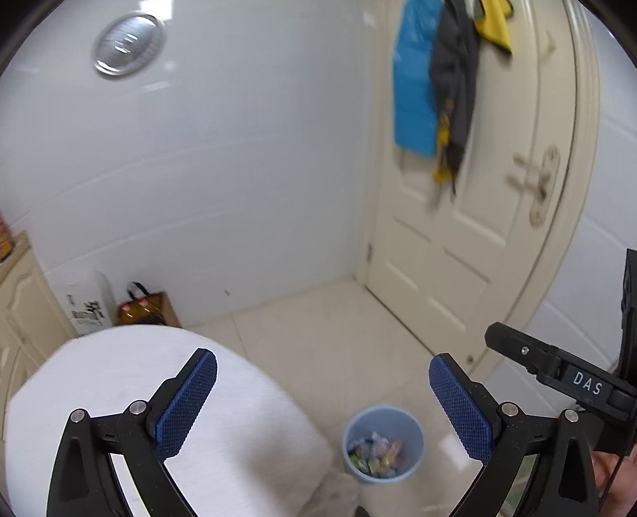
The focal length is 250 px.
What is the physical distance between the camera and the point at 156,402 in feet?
0.207

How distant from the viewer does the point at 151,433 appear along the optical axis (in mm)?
52

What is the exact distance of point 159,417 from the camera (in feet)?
0.186

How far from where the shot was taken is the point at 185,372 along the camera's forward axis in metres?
0.084

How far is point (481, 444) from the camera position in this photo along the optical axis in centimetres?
5.3

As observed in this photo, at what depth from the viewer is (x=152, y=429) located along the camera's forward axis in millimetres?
53

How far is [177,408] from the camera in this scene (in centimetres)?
6.7
